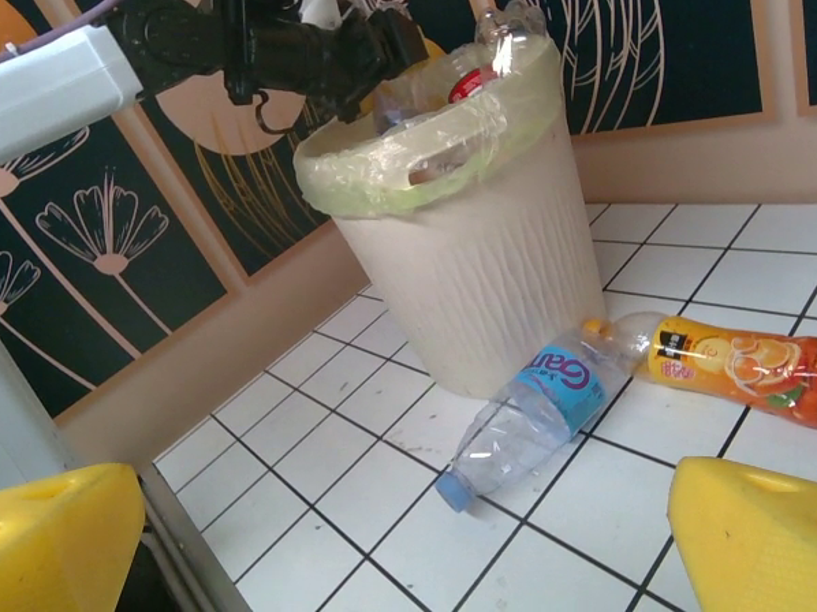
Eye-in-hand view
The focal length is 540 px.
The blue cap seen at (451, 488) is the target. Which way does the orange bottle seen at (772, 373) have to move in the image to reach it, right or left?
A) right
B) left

B) left

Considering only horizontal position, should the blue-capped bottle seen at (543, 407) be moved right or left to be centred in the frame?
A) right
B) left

B) left

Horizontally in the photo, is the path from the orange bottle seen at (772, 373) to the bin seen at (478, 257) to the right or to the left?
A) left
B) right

A) left

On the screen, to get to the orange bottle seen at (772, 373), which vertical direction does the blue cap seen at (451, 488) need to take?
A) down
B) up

B) up

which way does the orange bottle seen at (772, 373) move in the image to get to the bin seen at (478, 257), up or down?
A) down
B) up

B) up

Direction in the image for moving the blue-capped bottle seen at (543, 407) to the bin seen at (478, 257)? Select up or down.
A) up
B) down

A) up

